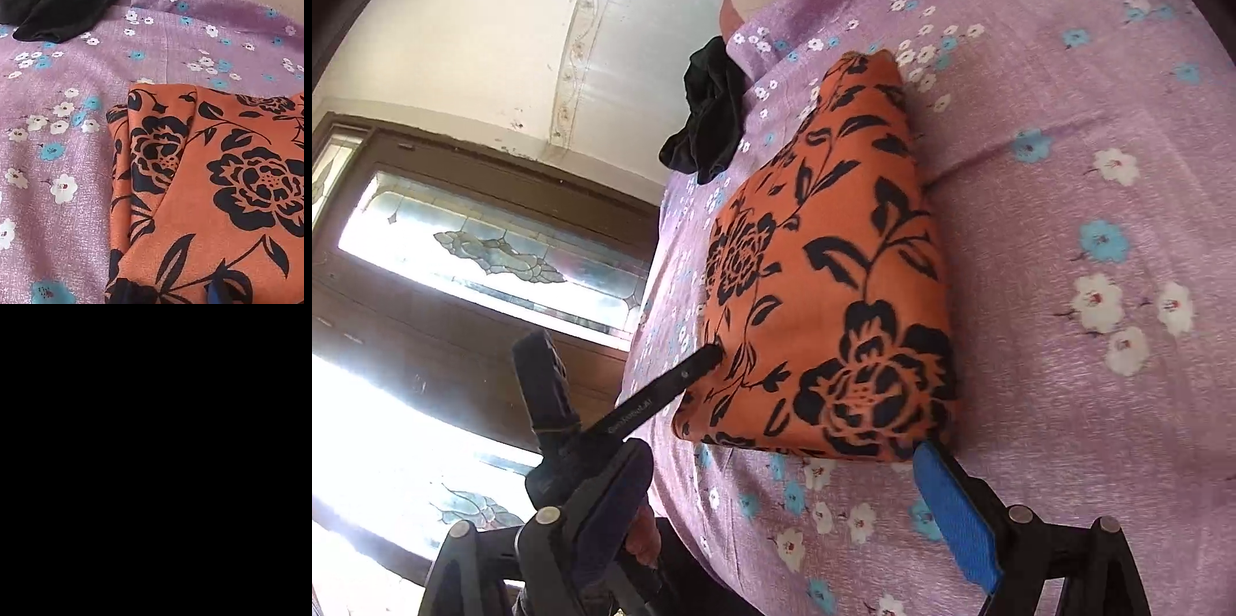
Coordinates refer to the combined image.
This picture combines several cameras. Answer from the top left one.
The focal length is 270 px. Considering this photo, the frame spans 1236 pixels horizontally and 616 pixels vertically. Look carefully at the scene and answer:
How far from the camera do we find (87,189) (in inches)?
7.61

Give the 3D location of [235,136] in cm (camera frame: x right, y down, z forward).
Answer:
(5.8, -1.3, 18.4)

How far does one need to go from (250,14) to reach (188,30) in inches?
5.31

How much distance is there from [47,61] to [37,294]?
336mm

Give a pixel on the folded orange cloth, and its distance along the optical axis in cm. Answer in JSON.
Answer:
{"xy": [261, 249], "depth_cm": 12.1}

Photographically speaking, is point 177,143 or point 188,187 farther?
point 177,143

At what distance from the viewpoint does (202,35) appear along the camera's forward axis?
0.477 m

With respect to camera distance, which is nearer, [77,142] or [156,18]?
[77,142]

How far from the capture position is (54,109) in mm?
274

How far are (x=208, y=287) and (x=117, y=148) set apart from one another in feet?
0.361

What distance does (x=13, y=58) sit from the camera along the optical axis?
0.376 meters

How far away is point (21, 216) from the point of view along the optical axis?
169 mm

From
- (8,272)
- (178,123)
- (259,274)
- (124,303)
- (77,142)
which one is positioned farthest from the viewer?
(77,142)

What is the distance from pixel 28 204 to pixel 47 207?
0.016 meters

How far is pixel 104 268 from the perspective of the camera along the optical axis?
0.489 feet

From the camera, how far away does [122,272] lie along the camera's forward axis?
114 mm

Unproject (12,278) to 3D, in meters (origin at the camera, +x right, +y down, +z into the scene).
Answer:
(-0.087, 0.072, 0.135)

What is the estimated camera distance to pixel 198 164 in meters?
0.163
